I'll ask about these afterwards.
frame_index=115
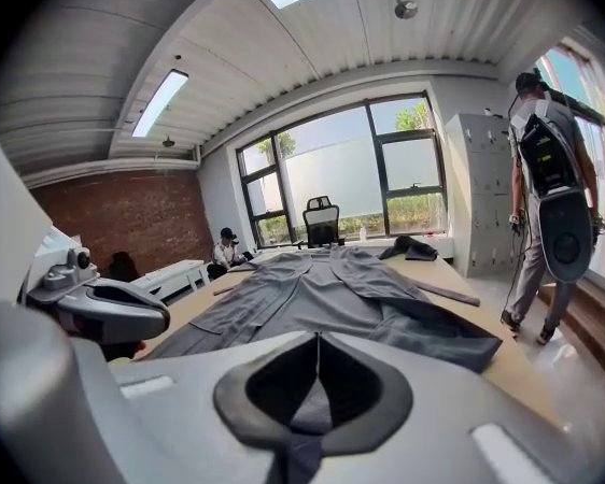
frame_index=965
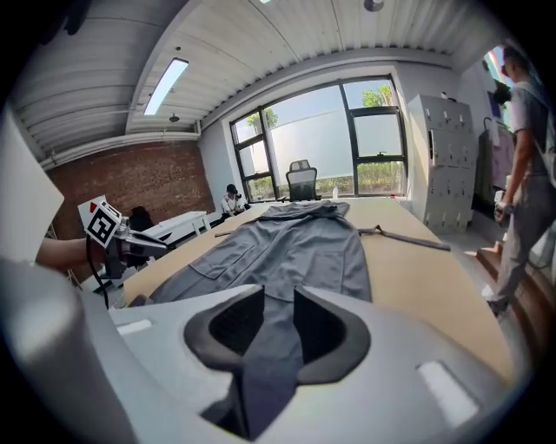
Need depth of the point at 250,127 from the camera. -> 2.59 m
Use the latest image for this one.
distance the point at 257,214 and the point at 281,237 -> 0.44 m
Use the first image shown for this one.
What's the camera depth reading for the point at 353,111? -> 2.09 m
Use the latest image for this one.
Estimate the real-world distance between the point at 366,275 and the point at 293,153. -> 2.71 m
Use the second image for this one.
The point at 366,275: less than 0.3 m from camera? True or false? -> True
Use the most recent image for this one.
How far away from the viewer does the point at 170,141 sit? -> 2.36 m
